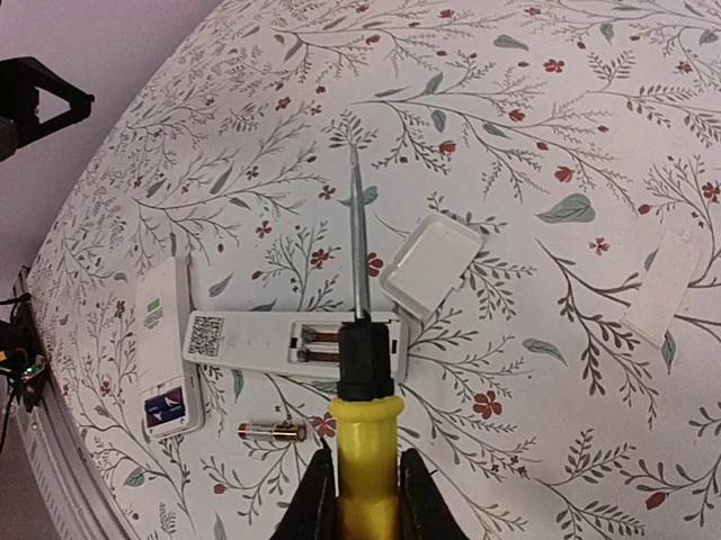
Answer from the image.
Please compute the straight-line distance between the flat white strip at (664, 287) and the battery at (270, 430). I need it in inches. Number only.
8.9

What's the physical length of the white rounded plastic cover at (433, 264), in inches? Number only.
2.2

